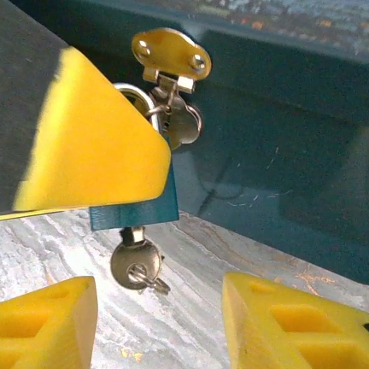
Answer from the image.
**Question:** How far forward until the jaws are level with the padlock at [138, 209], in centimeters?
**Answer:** 0.7 cm

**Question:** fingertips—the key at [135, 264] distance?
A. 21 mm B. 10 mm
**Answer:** B.

